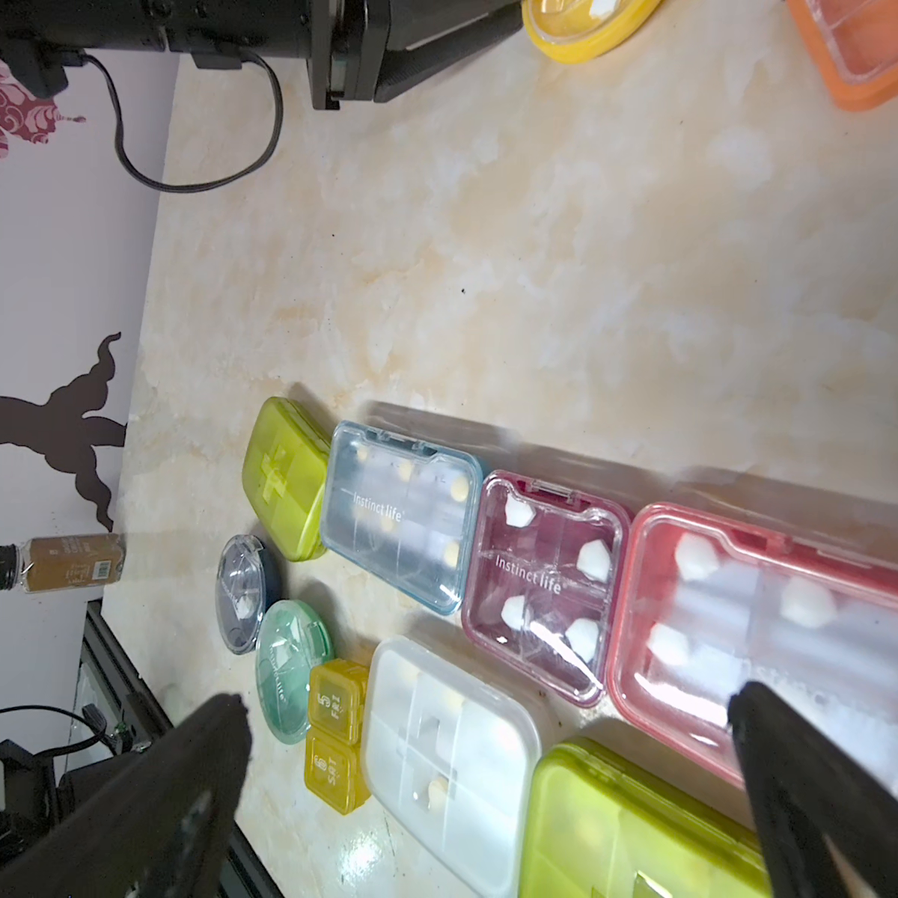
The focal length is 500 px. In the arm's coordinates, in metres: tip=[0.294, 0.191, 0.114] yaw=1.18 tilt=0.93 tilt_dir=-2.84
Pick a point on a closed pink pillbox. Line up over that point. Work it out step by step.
Closed pink pillbox: at (876, 645)
Spot straight below the gripper: (674, 652)
Gap right in the picture: about 0.053 m
Gap up in the picture: about 0.008 m
Picture right, in the arm's axes = (cos(yaw), sin(yaw)) = (cos(1.18), sin(1.18)) = (0.381, 0.925)
Picture up, in the arm's axes = (-sin(yaw), cos(yaw)) = (-0.925, 0.381)
Move = gap right * picture right + gap up * picture up = 0.053 * (0.381, 0.925) + 0.008 * (-0.925, 0.381) = (0.013, 0.052) m
New position = tip + move = (0.294, 0.191) + (0.013, 0.052) = (0.307, 0.243) m
Length of the move = sqrt(0.013^2 + 0.052^2) = 0.054 m
Lined up already (within 0.02 m)? 0.054 >= 0.02, so no
